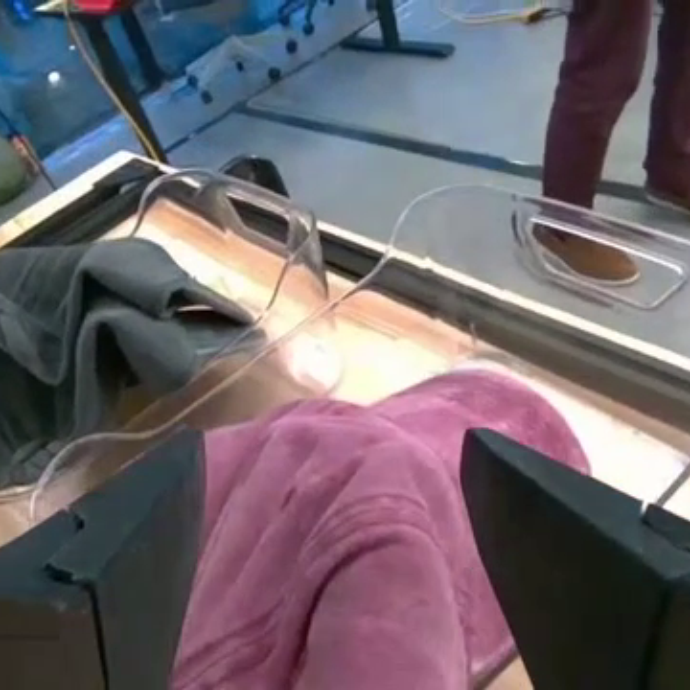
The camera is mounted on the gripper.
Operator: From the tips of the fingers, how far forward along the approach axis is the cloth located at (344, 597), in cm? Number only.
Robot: 2.1
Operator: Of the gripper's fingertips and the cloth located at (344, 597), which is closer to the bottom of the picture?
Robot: the cloth located at (344, 597)
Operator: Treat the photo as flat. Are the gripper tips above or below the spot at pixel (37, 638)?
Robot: above
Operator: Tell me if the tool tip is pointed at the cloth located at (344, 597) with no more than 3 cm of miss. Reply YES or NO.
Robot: NO
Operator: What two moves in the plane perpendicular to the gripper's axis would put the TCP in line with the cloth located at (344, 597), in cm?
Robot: 0.3 right, then 5.1 down
